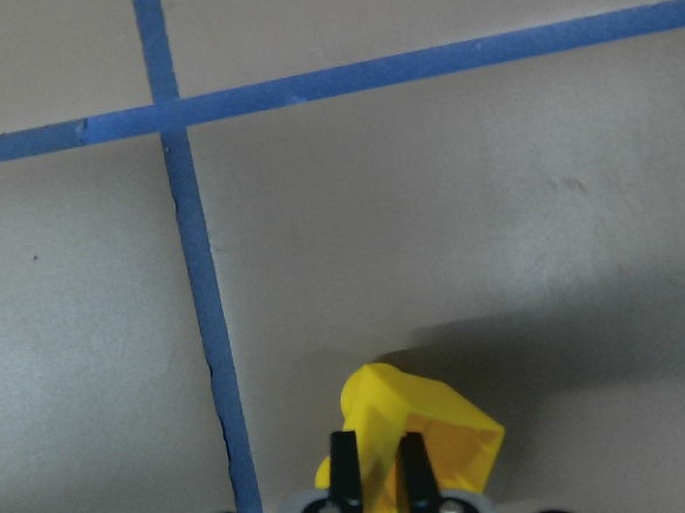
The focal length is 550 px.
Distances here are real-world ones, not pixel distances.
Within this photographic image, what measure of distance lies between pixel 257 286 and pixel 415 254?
0.197 feet

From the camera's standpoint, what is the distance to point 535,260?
0.200 m

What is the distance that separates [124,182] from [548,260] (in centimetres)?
15.9

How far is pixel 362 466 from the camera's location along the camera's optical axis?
6.13 inches

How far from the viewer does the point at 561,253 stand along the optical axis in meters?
0.199

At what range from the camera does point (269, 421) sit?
0.206m

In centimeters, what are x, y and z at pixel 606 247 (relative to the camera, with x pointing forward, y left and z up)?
(19.8, -9.5, 0.3)

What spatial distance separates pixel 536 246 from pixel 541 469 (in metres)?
0.083

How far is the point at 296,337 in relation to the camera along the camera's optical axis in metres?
0.204

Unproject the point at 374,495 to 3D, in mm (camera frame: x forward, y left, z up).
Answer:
(144, -8, -63)

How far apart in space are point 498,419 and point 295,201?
110mm

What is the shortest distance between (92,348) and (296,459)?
8.8 cm

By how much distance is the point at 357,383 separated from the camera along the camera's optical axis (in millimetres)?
193

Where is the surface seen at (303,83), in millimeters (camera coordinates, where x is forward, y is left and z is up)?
(201, 14, 63)

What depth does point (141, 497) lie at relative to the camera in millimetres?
210

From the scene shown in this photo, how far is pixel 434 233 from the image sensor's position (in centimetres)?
20.1

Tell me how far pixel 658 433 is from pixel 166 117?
0.215m

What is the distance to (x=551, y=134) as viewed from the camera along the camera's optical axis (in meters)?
0.198
